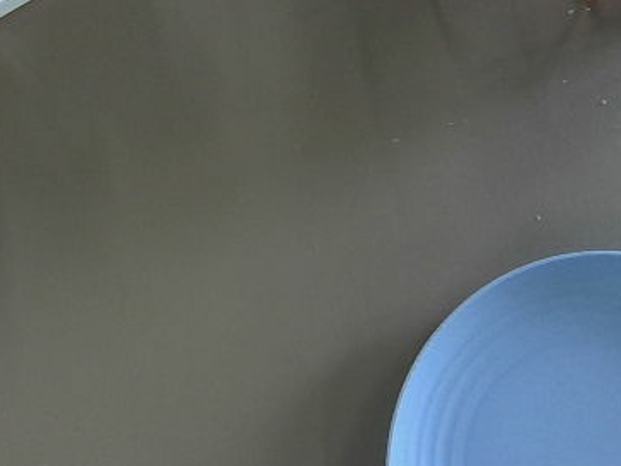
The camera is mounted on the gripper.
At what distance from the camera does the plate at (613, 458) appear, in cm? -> 42.6
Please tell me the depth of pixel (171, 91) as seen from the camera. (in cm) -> 43.2
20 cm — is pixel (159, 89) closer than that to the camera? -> No.
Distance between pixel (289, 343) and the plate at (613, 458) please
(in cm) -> 18.1
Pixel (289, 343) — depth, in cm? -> 42.1
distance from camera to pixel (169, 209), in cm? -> 42.4
